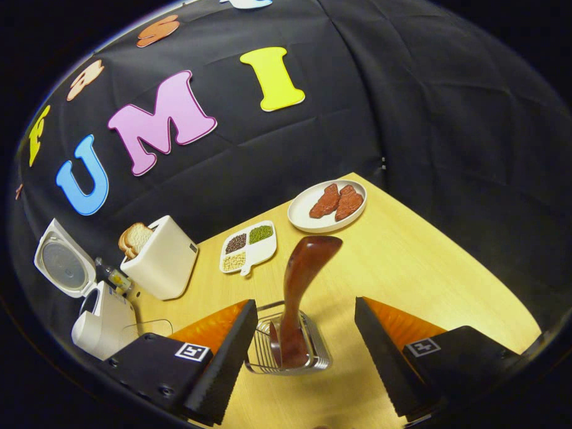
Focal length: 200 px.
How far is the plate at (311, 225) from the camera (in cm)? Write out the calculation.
Physical size ≈ 20.1 cm
Edge pixels: (289, 219), (367, 193)
Apparent size = √((367 − 289)² + (219 − 193)²) = 82 px
Depth = focal length × physical size ÷ apparent size = 200 × 20.1 ÷ 82 = 49.0 cm
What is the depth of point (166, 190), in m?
0.594
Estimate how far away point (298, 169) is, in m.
0.718
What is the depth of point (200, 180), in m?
0.623
